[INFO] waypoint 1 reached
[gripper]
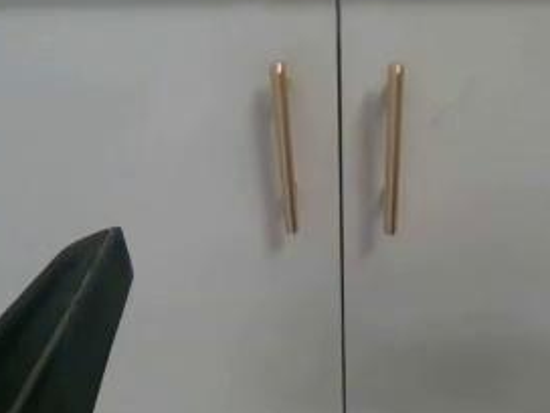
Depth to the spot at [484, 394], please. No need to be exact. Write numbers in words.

seventy-one centimetres

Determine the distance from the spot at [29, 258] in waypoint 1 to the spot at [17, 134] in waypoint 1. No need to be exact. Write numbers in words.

fourteen centimetres

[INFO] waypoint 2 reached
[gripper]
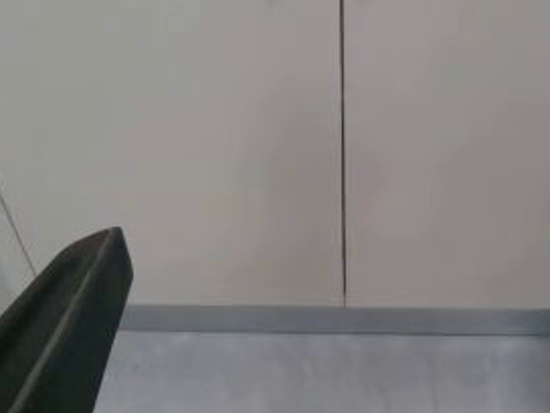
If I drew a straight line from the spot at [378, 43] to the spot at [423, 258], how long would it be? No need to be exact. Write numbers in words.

twenty-nine centimetres

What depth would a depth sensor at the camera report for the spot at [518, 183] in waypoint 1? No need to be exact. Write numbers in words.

fifty-two centimetres

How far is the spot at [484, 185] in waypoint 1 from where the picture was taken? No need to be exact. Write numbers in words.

fifty-three centimetres

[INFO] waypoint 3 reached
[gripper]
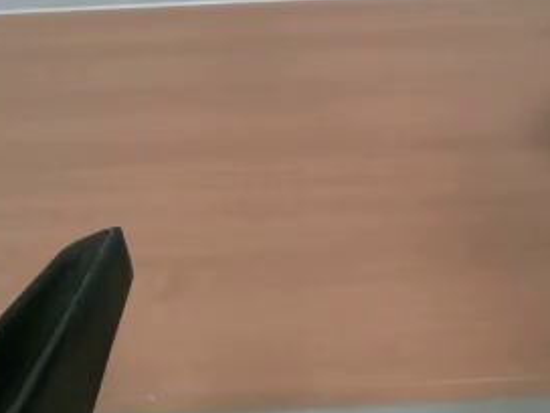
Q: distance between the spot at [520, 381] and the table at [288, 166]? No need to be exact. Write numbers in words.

twenty-six centimetres

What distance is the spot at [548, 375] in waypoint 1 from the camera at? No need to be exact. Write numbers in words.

sixty-eight centimetres

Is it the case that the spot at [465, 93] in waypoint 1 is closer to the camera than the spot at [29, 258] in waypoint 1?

yes

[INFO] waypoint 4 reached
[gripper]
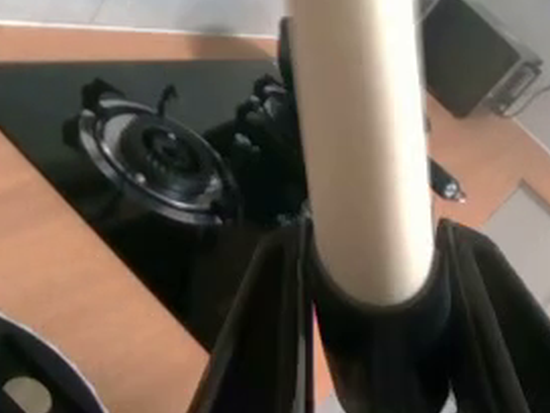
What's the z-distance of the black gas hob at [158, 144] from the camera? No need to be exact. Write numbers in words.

seventy-six centimetres

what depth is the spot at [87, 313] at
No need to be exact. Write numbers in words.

fifty-six centimetres

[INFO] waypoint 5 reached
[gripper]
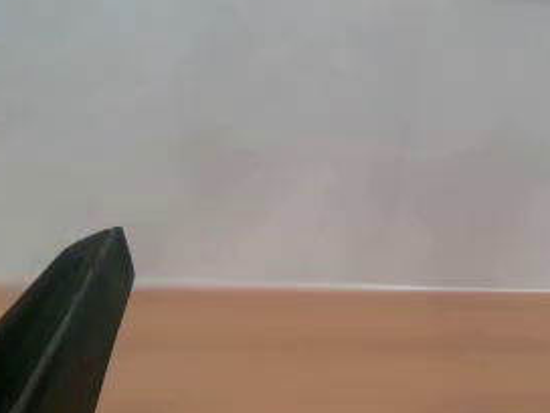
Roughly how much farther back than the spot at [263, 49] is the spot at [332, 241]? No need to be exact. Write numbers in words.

thirteen centimetres

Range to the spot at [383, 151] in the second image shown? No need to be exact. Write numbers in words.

seventy-one centimetres

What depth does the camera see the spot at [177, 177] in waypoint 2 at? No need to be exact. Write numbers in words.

seventy-six centimetres

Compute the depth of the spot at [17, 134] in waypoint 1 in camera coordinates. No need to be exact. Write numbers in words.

fifty-four centimetres

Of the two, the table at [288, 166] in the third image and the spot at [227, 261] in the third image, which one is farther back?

the table at [288, 166] in the third image

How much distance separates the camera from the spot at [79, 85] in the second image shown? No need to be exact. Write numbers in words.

seventy-one centimetres

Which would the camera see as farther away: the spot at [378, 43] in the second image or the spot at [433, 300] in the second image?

the spot at [433, 300] in the second image

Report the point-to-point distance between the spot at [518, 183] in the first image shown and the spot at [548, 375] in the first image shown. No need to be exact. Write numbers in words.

twenty-eight centimetres

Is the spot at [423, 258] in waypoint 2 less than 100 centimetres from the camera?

yes

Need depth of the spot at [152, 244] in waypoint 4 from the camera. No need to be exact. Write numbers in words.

sixty-eight centimetres

